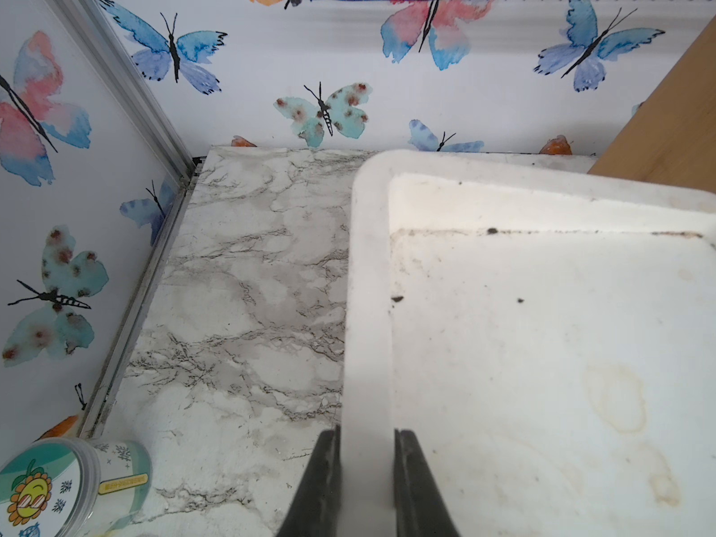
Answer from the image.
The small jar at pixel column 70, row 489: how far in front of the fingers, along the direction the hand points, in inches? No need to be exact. 3 inches
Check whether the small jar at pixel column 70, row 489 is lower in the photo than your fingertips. Yes
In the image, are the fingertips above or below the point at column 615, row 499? Above
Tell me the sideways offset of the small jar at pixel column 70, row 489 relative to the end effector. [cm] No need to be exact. Left 23 centimeters
